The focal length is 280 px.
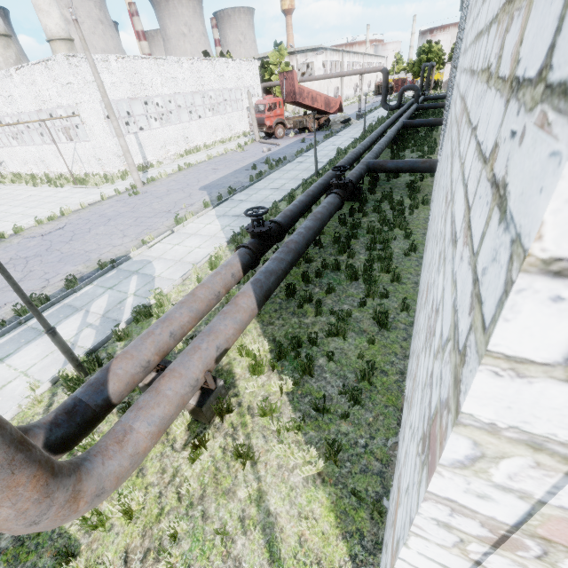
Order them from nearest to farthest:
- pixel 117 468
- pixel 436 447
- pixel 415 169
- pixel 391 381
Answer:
pixel 436 447, pixel 117 468, pixel 391 381, pixel 415 169

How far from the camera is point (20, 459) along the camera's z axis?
2381 millimetres

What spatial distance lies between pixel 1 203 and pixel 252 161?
1805 centimetres

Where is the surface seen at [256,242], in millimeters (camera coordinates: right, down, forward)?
(-714, -1089, 7496)

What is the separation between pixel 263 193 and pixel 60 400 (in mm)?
12395

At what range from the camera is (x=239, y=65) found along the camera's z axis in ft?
114

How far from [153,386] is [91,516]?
1921 mm

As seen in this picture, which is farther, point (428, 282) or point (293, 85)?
point (293, 85)

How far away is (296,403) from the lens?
4.95 meters

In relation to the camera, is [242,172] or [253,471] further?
[242,172]

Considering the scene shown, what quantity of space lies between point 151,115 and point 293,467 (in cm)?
4143

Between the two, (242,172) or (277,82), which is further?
(277,82)

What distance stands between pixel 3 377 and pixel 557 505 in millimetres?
8892

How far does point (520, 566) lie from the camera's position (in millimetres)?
1152

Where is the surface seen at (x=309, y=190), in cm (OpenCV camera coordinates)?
(94, -348, 1057)

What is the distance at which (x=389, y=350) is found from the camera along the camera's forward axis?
18.6ft

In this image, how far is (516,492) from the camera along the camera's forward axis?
91cm

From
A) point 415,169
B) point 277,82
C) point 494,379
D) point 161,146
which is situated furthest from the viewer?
point 277,82

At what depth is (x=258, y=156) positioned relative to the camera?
23.9 metres

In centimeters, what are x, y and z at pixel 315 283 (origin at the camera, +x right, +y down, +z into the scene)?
(87, -1, 786)

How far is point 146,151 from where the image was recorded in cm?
2544

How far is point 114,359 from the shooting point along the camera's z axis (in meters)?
4.51

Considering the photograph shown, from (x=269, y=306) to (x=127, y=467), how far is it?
4456 mm
